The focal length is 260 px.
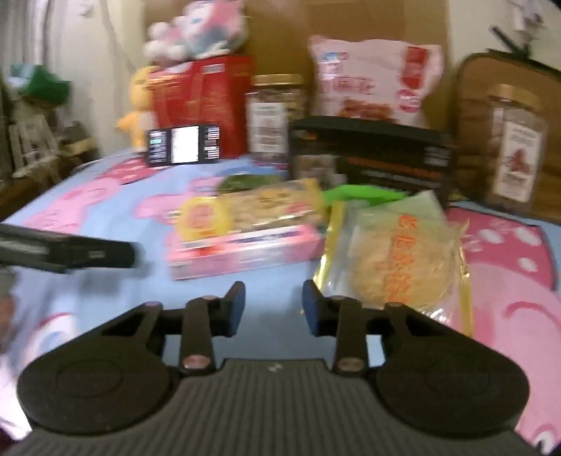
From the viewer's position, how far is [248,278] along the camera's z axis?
0.20m

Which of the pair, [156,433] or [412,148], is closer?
[156,433]

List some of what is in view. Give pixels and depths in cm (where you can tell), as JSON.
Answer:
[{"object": "pink box", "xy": [245, 247], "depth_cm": 19.9}, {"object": "gold-edged noodle cake packet", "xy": [396, 260]}, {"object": "brown case", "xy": [472, 120], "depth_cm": 33.4}]

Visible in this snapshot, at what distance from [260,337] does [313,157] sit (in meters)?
0.21

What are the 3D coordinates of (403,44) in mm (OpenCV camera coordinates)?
(226, -312, 332)

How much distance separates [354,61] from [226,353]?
1.447 ft

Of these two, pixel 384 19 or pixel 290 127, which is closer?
pixel 290 127

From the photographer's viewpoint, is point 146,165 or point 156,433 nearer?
point 156,433

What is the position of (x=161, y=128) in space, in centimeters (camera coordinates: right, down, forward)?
(-22.0, -19.0, 45.9)

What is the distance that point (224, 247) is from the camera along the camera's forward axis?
0.20 m

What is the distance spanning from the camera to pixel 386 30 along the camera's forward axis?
1.113 feet

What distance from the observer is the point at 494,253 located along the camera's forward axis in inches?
7.50

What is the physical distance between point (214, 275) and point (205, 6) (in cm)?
51.6

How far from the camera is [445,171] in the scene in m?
0.22

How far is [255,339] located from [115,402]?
0.402 ft

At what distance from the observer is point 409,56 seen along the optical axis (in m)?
0.33

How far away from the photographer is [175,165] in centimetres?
47.2

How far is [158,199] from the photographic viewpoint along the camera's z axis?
13.21 inches
